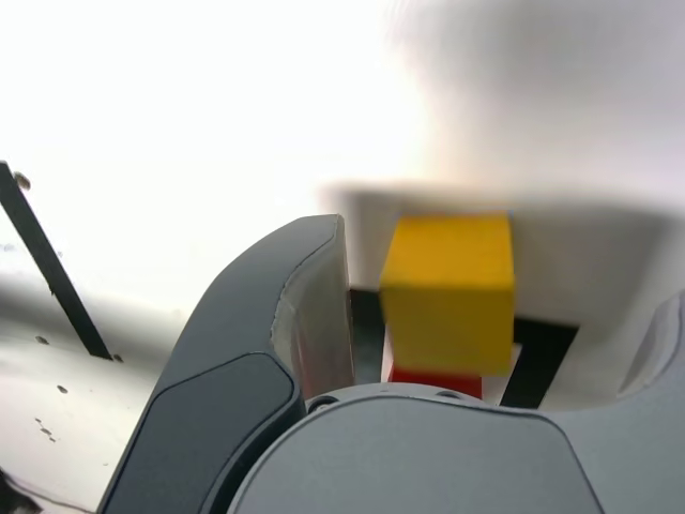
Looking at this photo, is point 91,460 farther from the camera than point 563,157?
yes
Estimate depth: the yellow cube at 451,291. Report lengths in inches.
5
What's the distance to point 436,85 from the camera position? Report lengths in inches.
5
